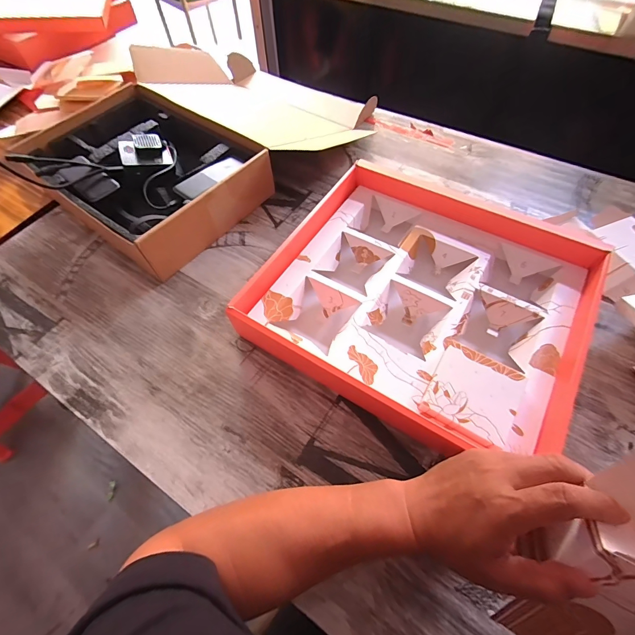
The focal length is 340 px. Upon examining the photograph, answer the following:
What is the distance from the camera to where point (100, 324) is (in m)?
0.486

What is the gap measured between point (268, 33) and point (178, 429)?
128.5 cm

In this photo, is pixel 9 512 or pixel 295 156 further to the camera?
pixel 9 512

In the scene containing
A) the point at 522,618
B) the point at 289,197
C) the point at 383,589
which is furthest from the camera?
the point at 289,197

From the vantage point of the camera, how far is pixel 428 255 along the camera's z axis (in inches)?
20.06

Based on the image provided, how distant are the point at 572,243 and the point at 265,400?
1.456 ft

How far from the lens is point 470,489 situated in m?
0.262

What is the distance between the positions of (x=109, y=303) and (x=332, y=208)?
0.364m

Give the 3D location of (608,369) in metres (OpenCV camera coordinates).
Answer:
(0.364, 0.065, 0.425)

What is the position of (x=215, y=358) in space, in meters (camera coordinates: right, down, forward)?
(-0.135, 0.055, 0.450)

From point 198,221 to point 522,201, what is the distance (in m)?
0.541

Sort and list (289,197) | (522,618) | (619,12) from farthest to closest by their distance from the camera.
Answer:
(619,12) > (289,197) > (522,618)

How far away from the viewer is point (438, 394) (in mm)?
358

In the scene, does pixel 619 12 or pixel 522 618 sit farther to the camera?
pixel 619 12

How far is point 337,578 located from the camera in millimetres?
329

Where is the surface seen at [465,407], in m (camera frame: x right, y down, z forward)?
(0.154, 0.094, 0.353)

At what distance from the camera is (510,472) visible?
258 millimetres

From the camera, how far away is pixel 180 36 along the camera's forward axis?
2.205 metres

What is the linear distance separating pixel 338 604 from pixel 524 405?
268 millimetres

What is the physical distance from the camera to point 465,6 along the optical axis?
2.739ft

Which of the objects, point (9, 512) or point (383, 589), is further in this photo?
point (9, 512)

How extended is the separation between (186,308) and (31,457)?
108.1cm

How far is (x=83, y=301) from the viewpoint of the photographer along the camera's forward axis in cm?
50.9
